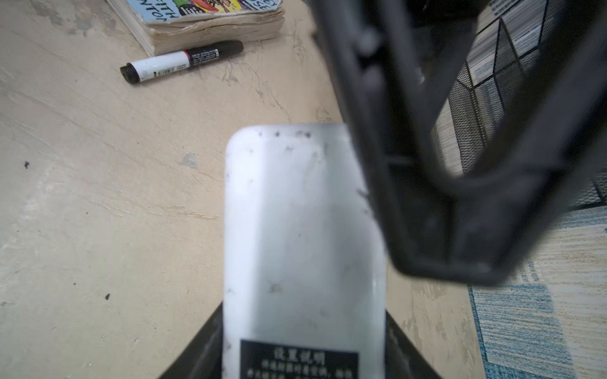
Query: need distance the surface at x=315, y=274 to the surface at x=303, y=275
Give it in cm. Number only.
Result: 0.4
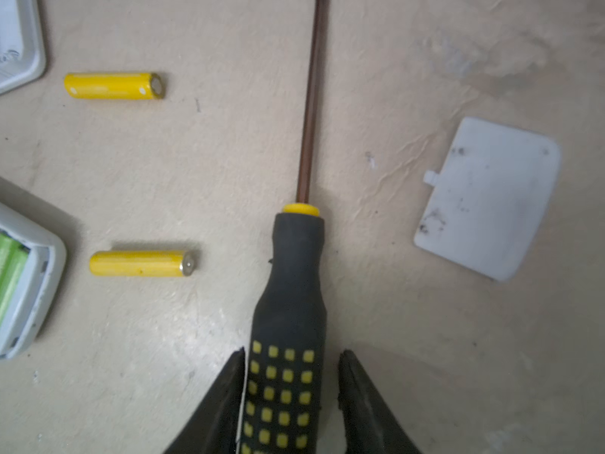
Query: need distance the surface at x=85, y=202 to the surface at x=480, y=42
Give it in cm. Number only.
Result: 17.8
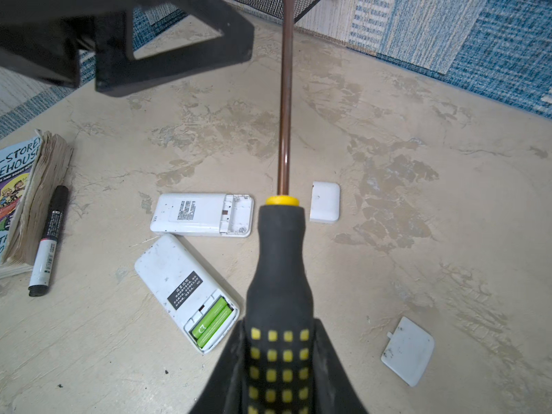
Query: need distance the surface at x=534, y=144 to the surface at x=538, y=228
Give it in cm. Number only.
Result: 13.4
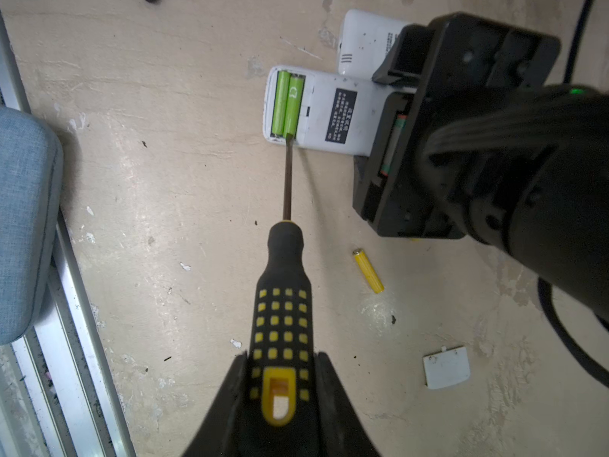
Query: need distance the surface at x=271, y=90 to the surface at x=14, y=30
Give it in cm. Number only.
Result: 19.5
